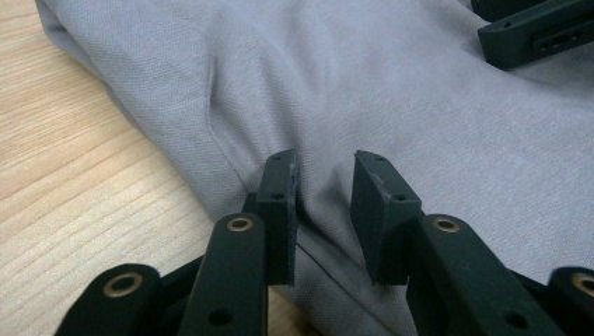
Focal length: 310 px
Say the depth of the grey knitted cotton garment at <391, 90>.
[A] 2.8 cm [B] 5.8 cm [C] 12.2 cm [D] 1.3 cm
[C]
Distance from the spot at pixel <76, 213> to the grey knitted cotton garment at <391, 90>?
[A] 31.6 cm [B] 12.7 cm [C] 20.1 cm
[B]
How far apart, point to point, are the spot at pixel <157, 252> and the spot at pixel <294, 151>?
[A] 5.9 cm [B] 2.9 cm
[A]
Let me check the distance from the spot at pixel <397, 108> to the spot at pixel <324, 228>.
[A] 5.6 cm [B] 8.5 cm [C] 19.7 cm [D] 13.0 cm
[A]
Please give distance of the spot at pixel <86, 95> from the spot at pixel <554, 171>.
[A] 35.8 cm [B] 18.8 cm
[B]
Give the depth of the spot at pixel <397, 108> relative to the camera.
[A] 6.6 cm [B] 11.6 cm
[B]
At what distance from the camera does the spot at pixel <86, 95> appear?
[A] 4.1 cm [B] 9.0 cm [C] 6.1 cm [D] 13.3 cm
[D]
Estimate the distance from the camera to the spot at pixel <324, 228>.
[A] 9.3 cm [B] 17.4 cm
[A]
